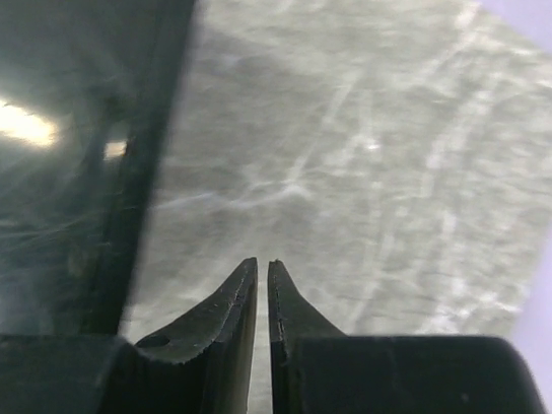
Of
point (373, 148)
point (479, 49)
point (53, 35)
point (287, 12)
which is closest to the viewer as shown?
point (53, 35)

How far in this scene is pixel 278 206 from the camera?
11.24 inches

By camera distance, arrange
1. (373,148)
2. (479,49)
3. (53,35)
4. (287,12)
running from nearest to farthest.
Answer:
(53,35) → (287,12) → (373,148) → (479,49)

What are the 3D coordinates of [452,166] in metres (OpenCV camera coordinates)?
(0.145, -0.033, 0.328)

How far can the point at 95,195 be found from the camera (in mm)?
250

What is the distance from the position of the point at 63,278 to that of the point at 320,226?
0.18 metres

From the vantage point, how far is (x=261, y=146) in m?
0.28

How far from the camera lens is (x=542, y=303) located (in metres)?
0.38

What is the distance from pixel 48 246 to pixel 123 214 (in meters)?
0.05

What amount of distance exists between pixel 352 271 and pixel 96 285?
18.3 cm

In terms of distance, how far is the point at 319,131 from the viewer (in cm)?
29.0

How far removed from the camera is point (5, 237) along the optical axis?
9.32 inches

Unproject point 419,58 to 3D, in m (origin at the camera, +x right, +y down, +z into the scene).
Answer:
(0.111, -0.114, 0.310)

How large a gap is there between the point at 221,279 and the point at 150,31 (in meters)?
0.20

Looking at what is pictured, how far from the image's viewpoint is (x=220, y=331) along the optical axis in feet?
0.30

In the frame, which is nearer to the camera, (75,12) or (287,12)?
(75,12)

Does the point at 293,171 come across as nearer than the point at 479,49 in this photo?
Yes

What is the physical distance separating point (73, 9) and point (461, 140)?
0.29m

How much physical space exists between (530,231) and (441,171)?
0.377ft

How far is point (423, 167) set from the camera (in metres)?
0.32

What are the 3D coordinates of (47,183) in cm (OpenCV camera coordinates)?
(-13.9, -1.4, 24.0)

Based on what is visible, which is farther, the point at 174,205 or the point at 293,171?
the point at 293,171

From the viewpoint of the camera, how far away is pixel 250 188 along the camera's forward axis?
0.28 metres
